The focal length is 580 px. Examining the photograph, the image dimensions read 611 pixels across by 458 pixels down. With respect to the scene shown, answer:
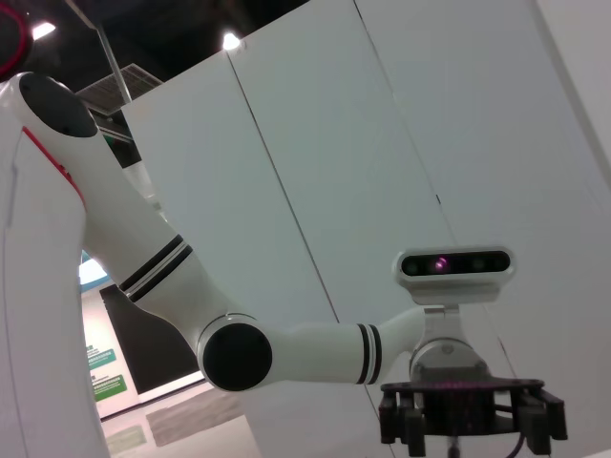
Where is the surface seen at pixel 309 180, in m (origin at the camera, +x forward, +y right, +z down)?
(1.400, -0.005, -0.122)

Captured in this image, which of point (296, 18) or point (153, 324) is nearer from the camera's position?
point (296, 18)

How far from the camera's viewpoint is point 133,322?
475.9cm

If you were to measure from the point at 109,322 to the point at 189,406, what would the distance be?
104.2cm

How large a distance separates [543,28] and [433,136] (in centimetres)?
32.5

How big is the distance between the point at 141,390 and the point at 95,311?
31.04 inches

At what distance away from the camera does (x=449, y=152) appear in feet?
4.336

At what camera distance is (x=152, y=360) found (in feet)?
15.487

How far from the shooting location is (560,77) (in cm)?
126.5

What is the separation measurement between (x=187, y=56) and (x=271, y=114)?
2.999m

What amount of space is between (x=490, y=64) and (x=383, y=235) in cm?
45.2

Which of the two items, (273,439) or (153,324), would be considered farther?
(153,324)

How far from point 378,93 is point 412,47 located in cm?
12.9

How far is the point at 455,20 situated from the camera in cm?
133.3

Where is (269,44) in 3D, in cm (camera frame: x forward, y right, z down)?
(144.4, -10.5, -46.5)

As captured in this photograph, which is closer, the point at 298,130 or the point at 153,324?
the point at 298,130

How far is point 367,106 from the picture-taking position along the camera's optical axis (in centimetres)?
137.2

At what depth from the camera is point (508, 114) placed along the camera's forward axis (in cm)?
129.2

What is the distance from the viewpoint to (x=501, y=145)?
4.243 feet

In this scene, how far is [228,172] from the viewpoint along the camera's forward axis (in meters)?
1.455

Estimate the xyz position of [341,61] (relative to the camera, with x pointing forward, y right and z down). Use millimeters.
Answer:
(1393, 70, -408)
